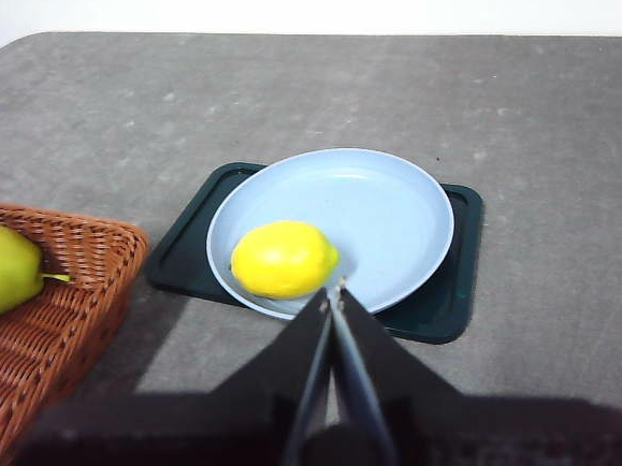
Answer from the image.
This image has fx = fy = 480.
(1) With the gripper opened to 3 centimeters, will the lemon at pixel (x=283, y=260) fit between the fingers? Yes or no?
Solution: No
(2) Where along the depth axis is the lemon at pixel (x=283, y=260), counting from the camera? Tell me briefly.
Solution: In camera coordinates, the lemon at pixel (x=283, y=260) has a depth of 0.336 meters.
